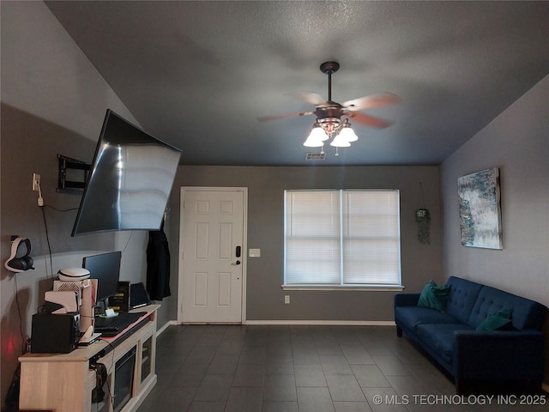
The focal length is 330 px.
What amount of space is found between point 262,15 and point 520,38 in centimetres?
185

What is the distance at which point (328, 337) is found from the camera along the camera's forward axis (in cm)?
441

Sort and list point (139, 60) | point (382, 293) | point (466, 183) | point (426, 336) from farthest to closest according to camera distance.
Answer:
1. point (382, 293)
2. point (466, 183)
3. point (426, 336)
4. point (139, 60)

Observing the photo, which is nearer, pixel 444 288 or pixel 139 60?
pixel 139 60

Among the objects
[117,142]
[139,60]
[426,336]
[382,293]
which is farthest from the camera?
[382,293]

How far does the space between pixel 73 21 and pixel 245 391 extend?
3.21 m

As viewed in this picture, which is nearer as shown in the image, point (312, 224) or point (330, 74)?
point (330, 74)

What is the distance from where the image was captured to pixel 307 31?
225 cm

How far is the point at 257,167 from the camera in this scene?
17.0 feet

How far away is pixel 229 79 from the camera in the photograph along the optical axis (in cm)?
287

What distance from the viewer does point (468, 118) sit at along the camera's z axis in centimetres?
364

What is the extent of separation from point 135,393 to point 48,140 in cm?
205

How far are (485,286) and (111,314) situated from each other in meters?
3.81

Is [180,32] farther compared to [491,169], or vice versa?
[491,169]

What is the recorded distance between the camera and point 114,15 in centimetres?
215

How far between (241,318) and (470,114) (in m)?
4.05

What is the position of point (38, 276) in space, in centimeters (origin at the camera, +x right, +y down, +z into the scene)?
(-149, 45, 207)

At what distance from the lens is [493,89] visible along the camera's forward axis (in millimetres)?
3047

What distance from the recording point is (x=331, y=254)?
16.8 feet

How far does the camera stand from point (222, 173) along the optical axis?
5.20m

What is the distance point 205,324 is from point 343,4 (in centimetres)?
454

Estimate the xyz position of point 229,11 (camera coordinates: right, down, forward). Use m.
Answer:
(-0.29, -1.24, 2.10)

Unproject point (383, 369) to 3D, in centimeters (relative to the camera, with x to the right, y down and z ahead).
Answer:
(114, 171, 345)
